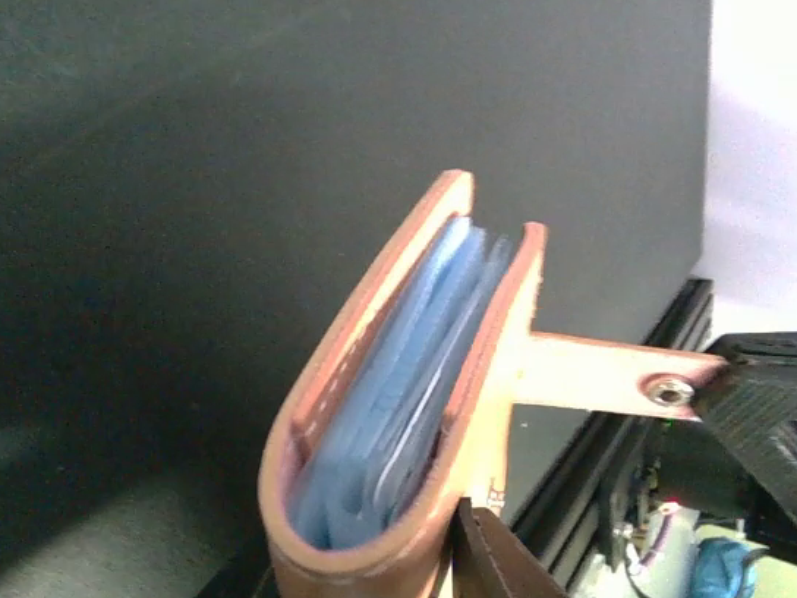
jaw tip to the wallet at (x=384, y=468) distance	1.0in.
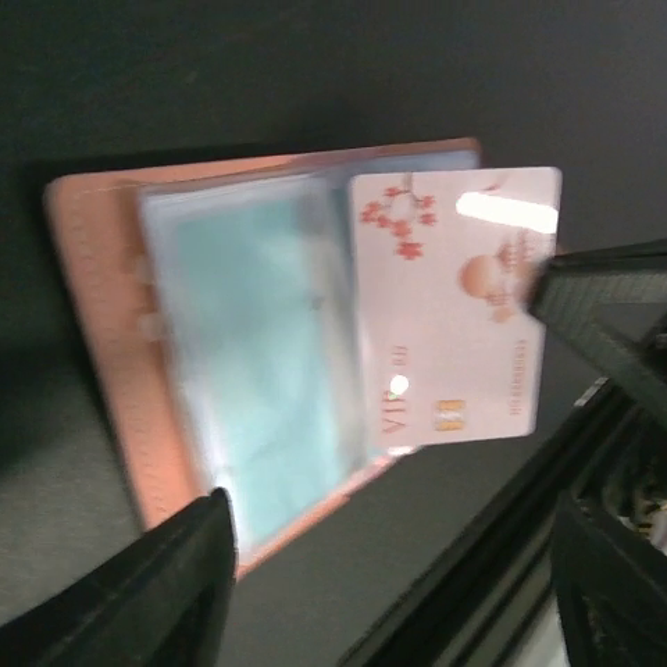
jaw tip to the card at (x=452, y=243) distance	3.1in.
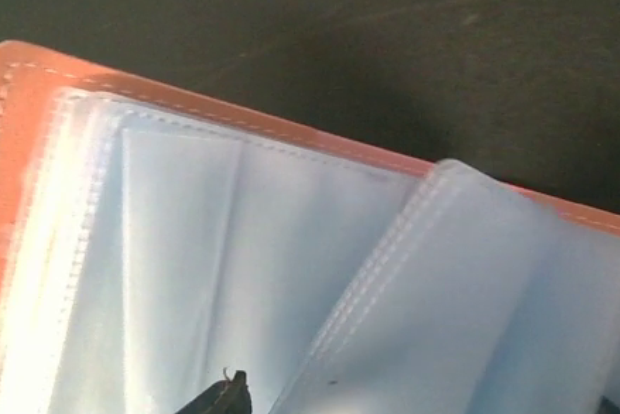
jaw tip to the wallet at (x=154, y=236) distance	2.1in.
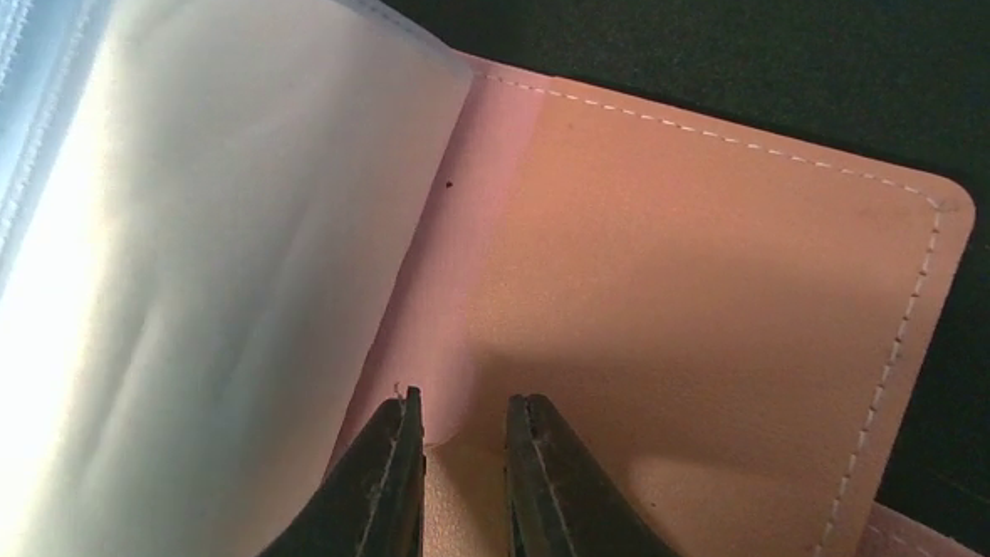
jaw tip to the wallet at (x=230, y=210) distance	1.8in.
